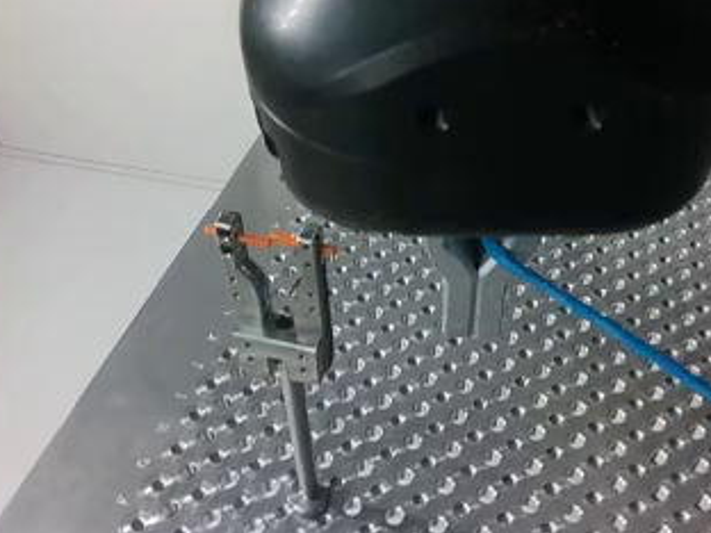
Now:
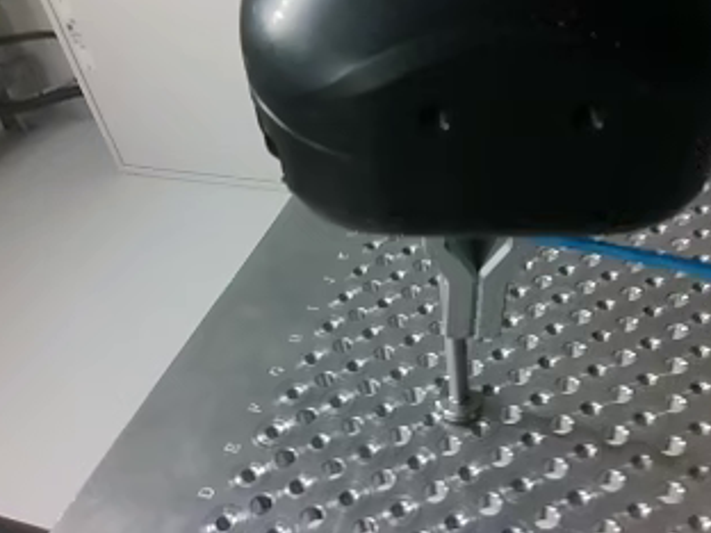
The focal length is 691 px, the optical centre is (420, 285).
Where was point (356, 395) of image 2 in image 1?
[218, 486]
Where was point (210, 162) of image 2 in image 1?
[94, 149]
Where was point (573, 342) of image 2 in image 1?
[412, 435]
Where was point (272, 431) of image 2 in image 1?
[138, 524]
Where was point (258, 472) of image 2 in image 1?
out of view
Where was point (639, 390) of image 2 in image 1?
[461, 482]
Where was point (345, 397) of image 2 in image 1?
[206, 489]
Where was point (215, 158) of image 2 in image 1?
[99, 144]
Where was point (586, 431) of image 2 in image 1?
[414, 522]
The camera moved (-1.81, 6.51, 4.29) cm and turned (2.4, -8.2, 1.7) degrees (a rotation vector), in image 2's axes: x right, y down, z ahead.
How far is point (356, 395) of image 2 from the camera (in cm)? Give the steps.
Same point in image 1: (218, 486)
Lens distortion: small
With the camera's turn undone = (218, 486) rotated by (-2.4, 8.2, -1.7) degrees = (326, 516)
Shift in y = 516 - 395 = 121 px
Pixels from centre = 516 - 285 = 231 px
Depth = (focal length · move down - pixels from centre · move ahead) / shift = (691 · 6.51 - 231 · 4.29) / 121 = (4498.41 - 990.99) / 121 = 3507.42 / 121 = 29.0 cm
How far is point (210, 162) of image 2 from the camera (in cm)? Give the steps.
Same point in image 1: (94, 149)
Lens distortion: small
With the camera's turn undone = (94, 149) rotated by (-2.4, 8.2, -1.7) degrees = (207, 193)
Shift in y = 193 - 162 = 31 px
Pixels from centre = 193 - 285 = -92 px
Depth = (focal length · move down - pixels from centre · move ahead) / shift = (691 · 6.51 - (-92) · 4.29) / 31 = (4498.41 - (-394.68)) / 31 = 4893.09 / 31 = 157.8 cm
